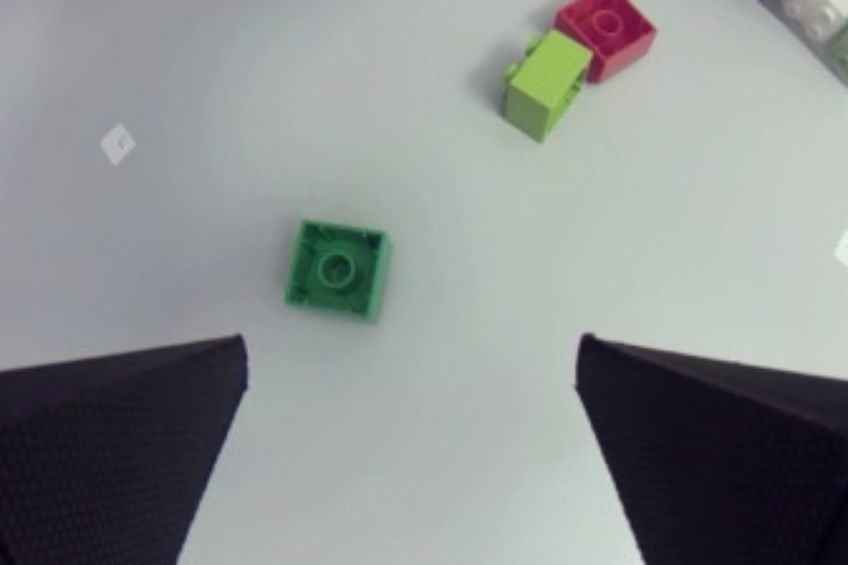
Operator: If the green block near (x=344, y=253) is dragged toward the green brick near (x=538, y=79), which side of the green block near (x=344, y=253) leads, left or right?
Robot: right
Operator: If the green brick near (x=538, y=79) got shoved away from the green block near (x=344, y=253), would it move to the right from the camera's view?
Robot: yes
